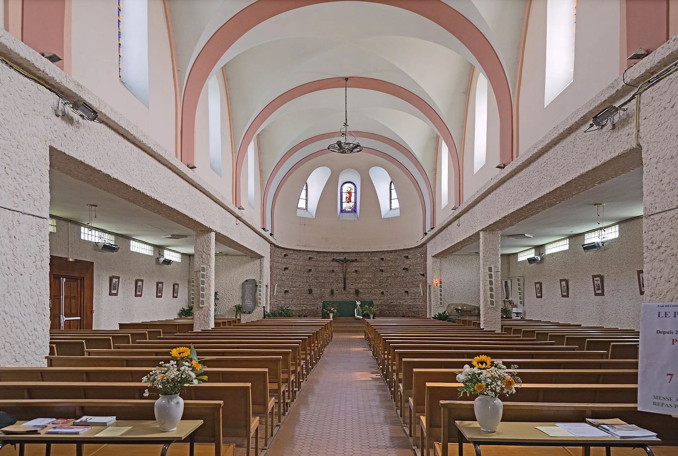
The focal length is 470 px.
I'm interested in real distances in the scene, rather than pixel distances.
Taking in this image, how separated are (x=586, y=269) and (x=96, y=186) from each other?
45.5 feet

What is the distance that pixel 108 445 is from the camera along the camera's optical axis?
364 cm

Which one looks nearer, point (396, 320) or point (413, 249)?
point (396, 320)

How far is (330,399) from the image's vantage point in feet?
24.1

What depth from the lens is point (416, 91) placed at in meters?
14.2

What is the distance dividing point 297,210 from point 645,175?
20.1 meters

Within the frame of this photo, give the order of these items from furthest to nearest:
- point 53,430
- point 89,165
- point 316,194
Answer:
point 316,194
point 89,165
point 53,430

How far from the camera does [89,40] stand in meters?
6.52

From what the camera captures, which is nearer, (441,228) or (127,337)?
(127,337)

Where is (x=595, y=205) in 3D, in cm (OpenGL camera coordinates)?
(561, 49, -1034)

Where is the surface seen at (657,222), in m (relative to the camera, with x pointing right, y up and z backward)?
(3.13, 0.05, -4.64)

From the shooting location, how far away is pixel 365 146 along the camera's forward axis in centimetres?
2236

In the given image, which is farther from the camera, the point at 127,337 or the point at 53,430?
the point at 127,337

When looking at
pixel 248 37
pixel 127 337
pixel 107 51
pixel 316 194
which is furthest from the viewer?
pixel 316 194

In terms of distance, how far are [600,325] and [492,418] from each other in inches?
508

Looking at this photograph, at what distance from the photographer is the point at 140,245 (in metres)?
16.8

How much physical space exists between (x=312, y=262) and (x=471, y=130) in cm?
1268

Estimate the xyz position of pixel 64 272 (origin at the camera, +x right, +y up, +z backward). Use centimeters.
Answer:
(-727, -117, -1248)

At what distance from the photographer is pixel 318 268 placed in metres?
24.2

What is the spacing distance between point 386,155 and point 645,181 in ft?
57.7

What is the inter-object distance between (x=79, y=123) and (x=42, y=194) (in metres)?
1.20

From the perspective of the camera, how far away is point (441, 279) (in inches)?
755

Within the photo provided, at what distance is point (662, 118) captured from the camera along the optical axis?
15.1 ft
